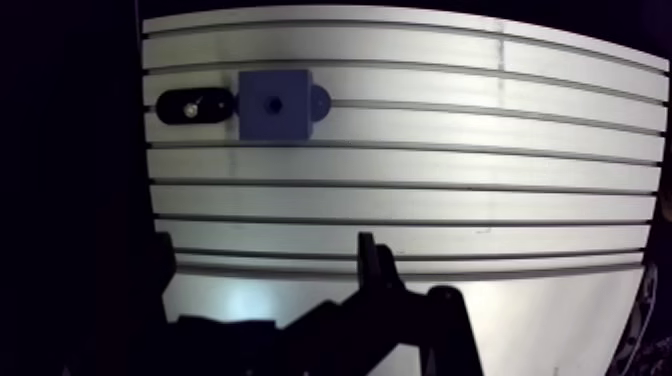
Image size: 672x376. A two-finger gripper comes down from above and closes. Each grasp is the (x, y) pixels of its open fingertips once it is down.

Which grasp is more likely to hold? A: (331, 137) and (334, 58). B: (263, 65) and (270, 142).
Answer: B

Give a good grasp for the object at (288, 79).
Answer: [[281, 64], [288, 143]]

